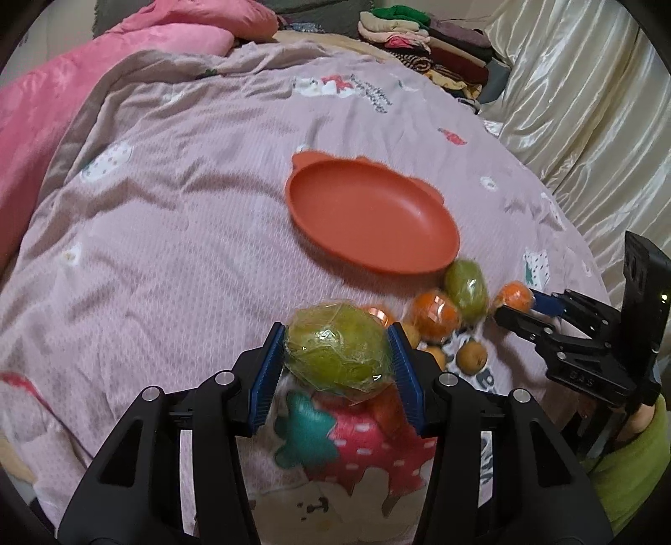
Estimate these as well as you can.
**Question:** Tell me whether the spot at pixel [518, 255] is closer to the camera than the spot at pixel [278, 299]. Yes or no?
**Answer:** No

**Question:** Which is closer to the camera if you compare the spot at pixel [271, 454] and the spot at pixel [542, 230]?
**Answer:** The closer one is the spot at pixel [271, 454].

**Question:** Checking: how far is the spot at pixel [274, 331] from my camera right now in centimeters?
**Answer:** Roughly 10.8 cm.

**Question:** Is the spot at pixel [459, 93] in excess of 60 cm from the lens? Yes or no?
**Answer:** Yes

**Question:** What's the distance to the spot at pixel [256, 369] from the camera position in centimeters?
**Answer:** I'd estimate 8.2 cm.

